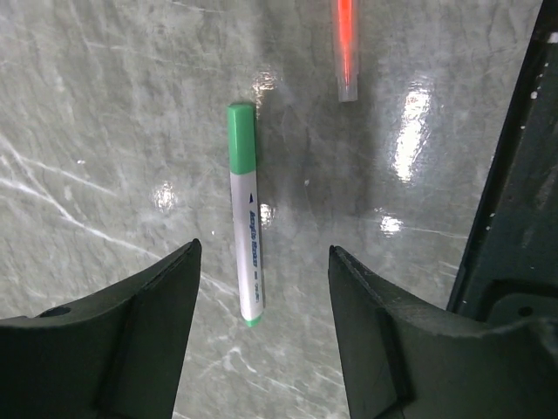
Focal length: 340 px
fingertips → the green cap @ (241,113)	6.2 cm
